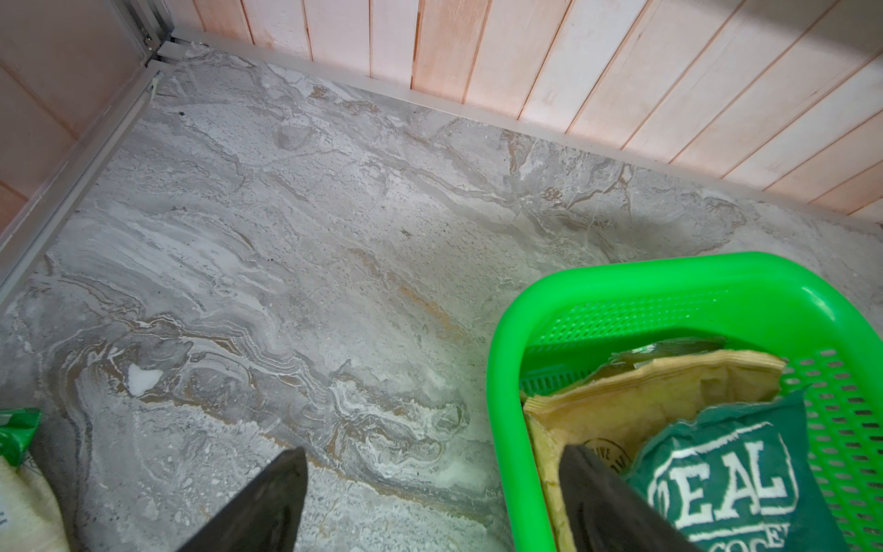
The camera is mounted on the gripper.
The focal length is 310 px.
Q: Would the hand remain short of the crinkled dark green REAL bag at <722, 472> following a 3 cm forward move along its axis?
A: yes
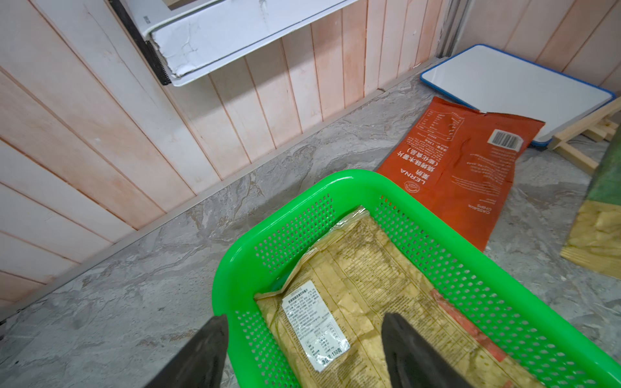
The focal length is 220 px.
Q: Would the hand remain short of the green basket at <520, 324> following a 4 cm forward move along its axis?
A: yes
